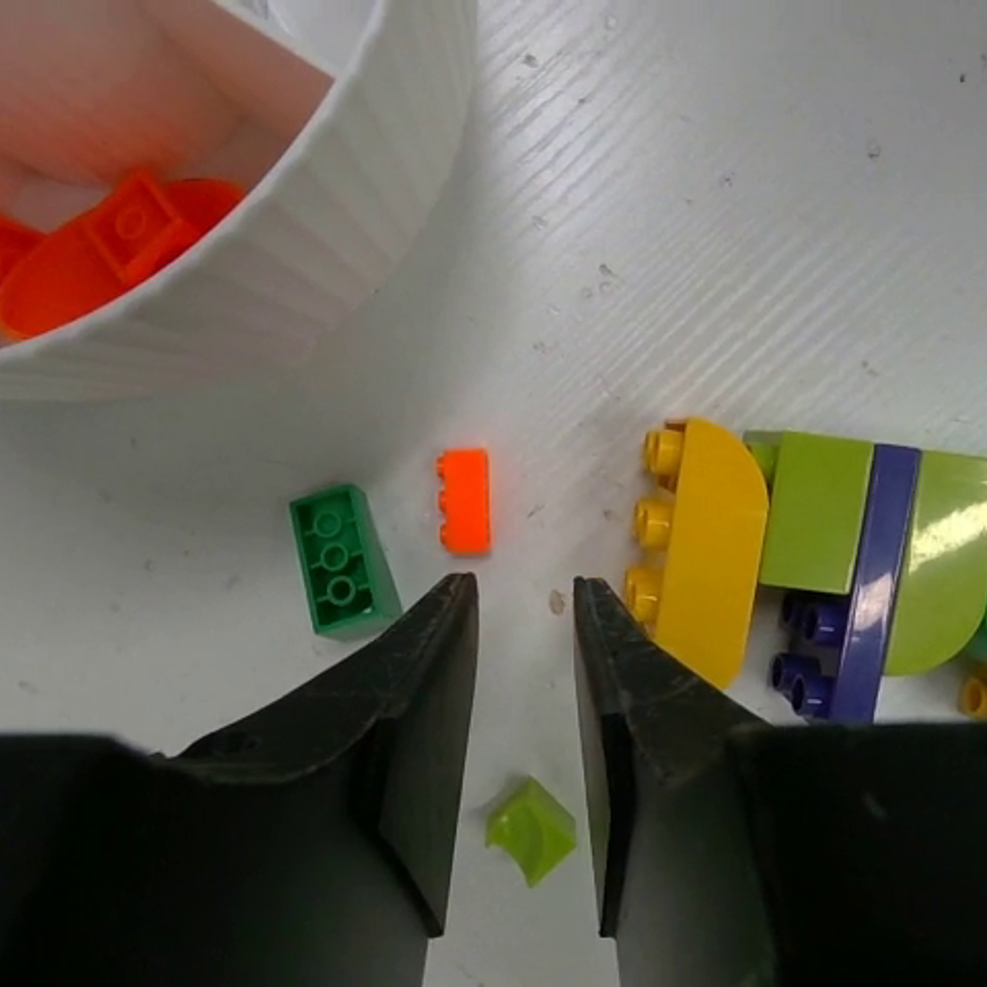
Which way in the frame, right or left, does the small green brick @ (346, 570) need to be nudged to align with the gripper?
right

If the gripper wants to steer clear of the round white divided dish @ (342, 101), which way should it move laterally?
right

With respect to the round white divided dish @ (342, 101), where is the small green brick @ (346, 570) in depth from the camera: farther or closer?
farther

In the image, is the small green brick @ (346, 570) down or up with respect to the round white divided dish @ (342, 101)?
down

